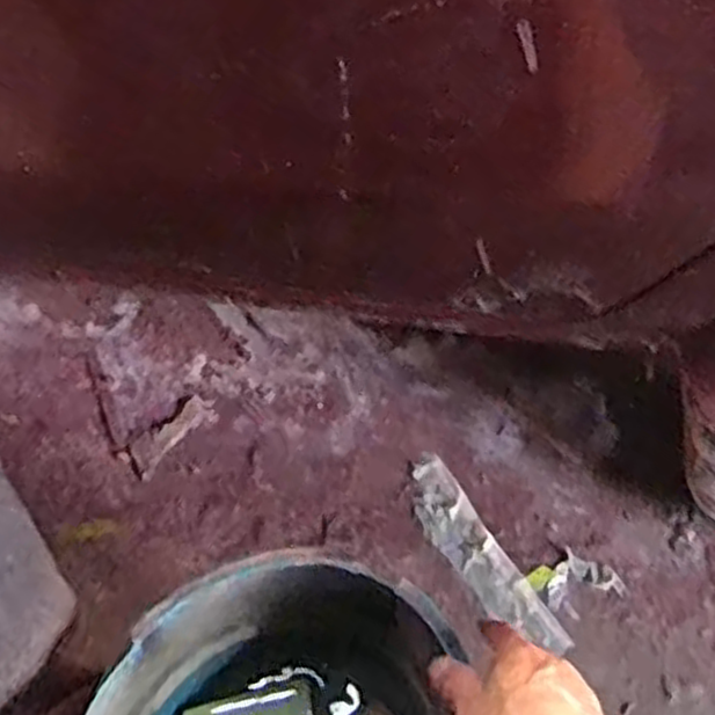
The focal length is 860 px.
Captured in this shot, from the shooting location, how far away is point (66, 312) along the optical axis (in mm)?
1158

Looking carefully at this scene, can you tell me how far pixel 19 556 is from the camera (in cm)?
62.5

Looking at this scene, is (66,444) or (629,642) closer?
(629,642)

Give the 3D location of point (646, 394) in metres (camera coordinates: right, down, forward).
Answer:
(0.339, 0.042, 0.979)

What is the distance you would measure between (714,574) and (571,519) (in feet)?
0.52

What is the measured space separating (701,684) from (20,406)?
77.0 centimetres

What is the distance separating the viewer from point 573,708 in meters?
0.51

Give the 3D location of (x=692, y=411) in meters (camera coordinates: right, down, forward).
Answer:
(0.313, 0.050, 0.775)

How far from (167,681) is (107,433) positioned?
1.288ft

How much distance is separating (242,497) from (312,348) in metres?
0.21

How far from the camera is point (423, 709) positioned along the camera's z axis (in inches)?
27.72

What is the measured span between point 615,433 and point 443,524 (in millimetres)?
233

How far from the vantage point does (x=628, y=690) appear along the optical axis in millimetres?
822

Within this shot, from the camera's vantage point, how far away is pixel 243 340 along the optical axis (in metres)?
1.09

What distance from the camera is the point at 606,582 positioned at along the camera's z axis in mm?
904

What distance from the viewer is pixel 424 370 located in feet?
3.53

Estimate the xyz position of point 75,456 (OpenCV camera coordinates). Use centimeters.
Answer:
(-29.6, 10.0, 99.5)

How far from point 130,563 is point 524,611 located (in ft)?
1.29

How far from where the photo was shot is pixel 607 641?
0.86m
